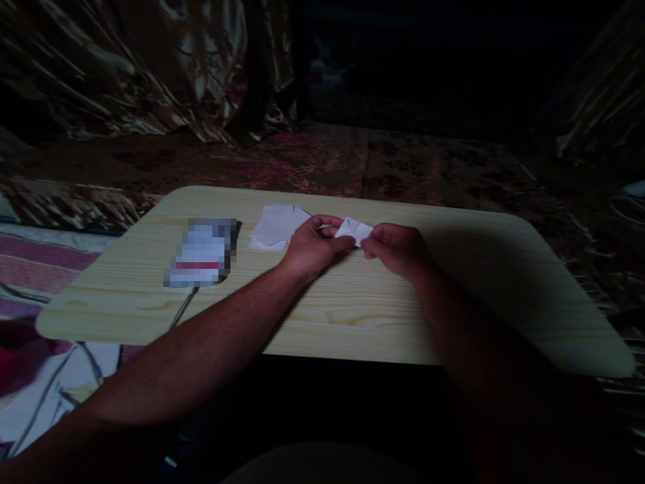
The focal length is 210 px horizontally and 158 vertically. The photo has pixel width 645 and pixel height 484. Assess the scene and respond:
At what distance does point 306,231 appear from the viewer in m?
0.295

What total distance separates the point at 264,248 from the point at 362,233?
173 mm

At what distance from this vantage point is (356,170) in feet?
2.974

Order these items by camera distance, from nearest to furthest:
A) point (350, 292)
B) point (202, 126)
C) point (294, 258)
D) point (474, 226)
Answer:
point (294, 258), point (350, 292), point (474, 226), point (202, 126)

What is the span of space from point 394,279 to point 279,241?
21.3 cm

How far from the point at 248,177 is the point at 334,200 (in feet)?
1.702

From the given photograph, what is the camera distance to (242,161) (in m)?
0.916

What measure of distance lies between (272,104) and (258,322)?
3.944ft

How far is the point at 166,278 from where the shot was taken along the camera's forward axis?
1.045 feet

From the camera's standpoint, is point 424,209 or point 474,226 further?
point 424,209

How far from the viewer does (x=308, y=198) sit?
47.5 cm

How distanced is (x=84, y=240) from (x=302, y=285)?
3.071ft

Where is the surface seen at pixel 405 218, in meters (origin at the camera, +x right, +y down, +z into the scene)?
(0.167, -0.064, 0.417)

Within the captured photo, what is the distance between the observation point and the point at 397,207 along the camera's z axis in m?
0.457

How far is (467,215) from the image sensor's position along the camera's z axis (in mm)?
444

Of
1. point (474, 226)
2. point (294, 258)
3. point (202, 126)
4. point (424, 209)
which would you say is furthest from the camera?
point (202, 126)

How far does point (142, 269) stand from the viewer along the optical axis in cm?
32.4

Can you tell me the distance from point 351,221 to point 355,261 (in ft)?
0.327

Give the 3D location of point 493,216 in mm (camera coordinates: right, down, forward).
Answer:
(387, -76, 453)

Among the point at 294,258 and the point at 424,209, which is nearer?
the point at 294,258

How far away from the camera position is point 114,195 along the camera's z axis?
30.92 inches

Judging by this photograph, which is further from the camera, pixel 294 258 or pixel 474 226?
pixel 474 226

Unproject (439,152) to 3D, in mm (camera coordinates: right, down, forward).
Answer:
(610, -622, 1071)
